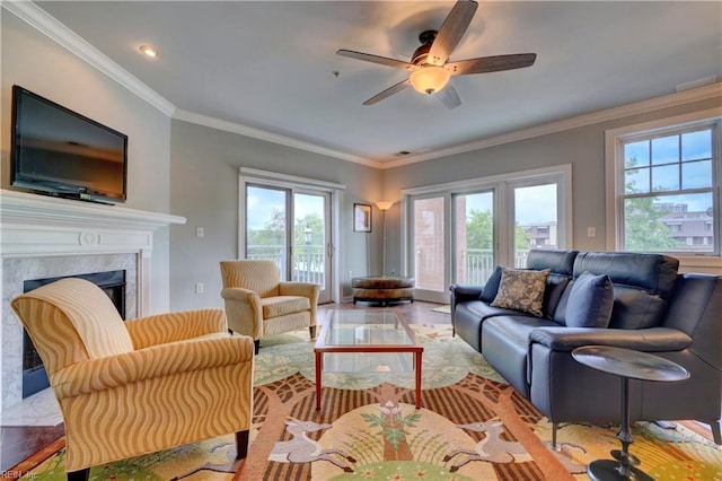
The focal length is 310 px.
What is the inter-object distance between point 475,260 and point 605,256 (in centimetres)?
265

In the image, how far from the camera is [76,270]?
242 centimetres

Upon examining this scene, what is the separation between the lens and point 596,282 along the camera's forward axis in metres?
1.97

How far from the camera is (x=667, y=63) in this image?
8.82 feet

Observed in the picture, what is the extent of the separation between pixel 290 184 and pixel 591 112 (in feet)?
12.9

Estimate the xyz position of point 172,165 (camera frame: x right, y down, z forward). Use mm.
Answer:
(-2151, -854, 3586)

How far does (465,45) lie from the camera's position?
7.87 ft

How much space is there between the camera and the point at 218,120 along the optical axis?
3.88 metres

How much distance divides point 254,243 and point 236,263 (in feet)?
3.53

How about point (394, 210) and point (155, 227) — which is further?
point (394, 210)

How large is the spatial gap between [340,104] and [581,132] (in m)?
2.98

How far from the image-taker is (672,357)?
160 centimetres

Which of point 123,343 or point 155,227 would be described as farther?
point 155,227

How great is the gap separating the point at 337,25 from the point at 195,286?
123 inches

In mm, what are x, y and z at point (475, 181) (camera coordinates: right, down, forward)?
(1751, -906, 4816)

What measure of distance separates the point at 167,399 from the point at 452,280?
14.8ft

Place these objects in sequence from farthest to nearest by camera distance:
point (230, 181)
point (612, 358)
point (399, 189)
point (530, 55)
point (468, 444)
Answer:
1. point (399, 189)
2. point (230, 181)
3. point (530, 55)
4. point (468, 444)
5. point (612, 358)

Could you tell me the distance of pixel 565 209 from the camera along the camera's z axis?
4.00 m

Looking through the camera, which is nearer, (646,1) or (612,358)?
(612,358)

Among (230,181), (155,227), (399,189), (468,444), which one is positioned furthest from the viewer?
(399,189)

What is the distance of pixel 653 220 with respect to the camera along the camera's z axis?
3490 mm

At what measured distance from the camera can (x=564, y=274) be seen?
273cm

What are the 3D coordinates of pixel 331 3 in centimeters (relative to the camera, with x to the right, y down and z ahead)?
(-19, -150, 200)
